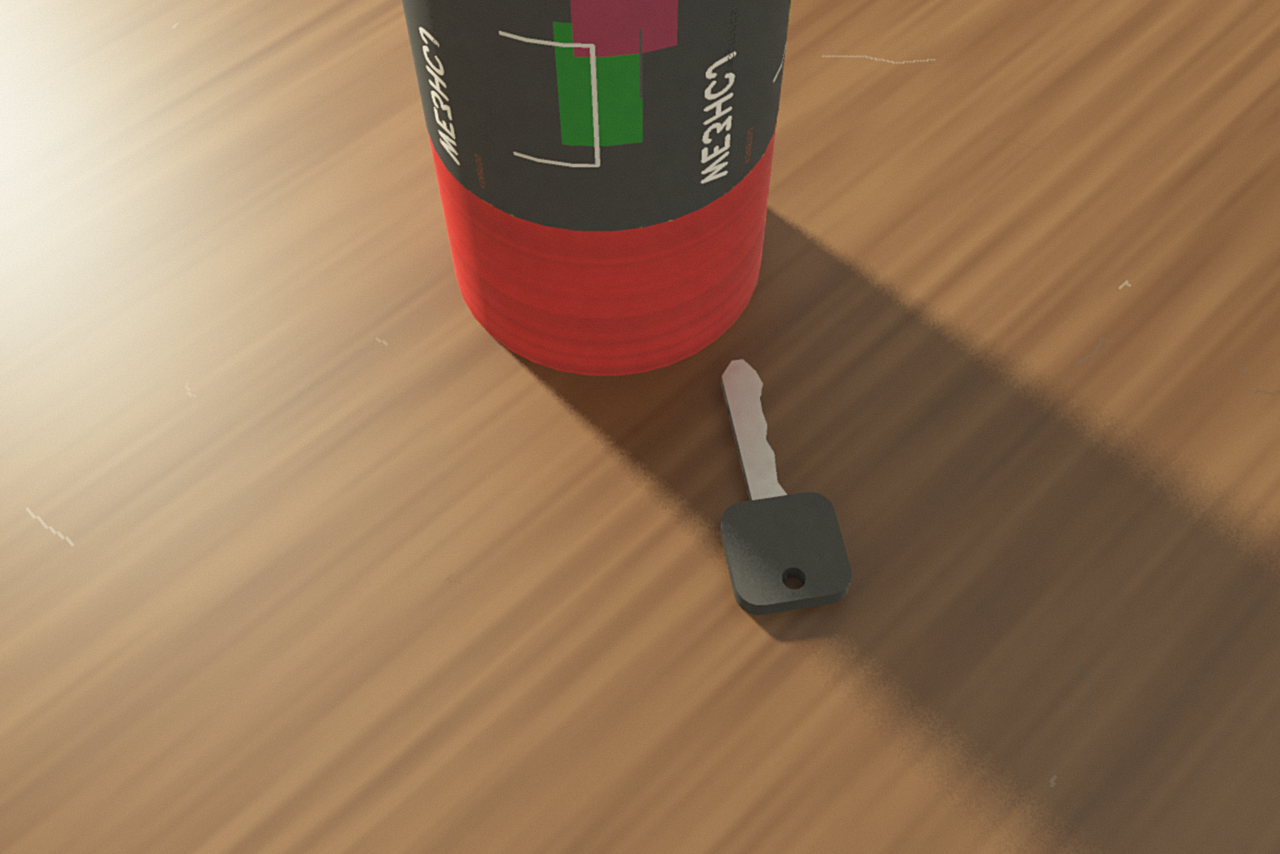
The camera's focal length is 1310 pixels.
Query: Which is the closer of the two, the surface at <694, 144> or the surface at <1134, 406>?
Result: the surface at <694, 144>
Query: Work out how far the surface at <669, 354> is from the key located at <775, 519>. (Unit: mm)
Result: about 39 millimeters
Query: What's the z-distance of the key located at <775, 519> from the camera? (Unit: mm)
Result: about 221 millimeters
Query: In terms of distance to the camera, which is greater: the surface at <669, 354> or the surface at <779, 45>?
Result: the surface at <669, 354>
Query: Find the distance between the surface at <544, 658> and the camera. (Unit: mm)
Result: about 211 millimeters
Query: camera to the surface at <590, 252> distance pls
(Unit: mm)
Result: about 212 millimeters
